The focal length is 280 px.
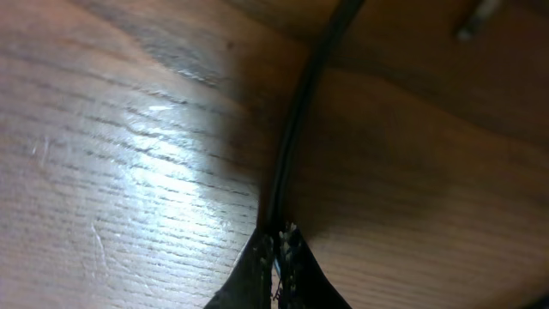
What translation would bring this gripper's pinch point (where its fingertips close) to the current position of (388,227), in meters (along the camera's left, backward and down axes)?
(-0.041, -0.001, -0.009)

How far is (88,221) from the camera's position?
9.2 centimetres

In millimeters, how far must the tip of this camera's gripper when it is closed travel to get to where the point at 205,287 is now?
33

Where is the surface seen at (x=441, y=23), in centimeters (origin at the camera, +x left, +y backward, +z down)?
(-4.2, -6.9, -3.3)

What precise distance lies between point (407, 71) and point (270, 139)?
0.041 m

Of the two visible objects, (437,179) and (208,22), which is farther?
(437,179)

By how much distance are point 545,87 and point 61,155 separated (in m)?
0.140

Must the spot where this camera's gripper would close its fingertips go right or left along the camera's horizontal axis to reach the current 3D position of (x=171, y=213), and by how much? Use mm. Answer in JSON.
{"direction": "left", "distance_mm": 33}

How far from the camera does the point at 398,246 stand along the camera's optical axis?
10.0 cm

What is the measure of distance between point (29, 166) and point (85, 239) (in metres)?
0.030

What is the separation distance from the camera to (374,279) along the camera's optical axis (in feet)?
0.350

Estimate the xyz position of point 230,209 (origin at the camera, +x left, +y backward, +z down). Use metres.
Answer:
(0.014, -0.091, 0.019)

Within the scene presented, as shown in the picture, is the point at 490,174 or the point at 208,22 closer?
the point at 208,22

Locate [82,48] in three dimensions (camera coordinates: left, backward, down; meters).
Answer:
(0.048, -0.070, -0.026)

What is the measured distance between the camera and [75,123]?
0.255 ft

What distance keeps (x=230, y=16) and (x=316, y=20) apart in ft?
0.069

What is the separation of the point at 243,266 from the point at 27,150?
72 millimetres

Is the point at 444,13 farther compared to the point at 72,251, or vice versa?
the point at 72,251

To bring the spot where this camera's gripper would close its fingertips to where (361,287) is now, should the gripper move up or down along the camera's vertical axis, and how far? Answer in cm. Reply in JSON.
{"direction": "down", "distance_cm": 1.8}

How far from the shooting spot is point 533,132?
82 mm

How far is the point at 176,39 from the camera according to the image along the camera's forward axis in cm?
6.9

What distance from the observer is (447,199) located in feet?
0.301

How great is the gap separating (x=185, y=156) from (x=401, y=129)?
0.064m

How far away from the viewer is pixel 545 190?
9.1cm

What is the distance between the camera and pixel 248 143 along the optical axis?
8.2 cm
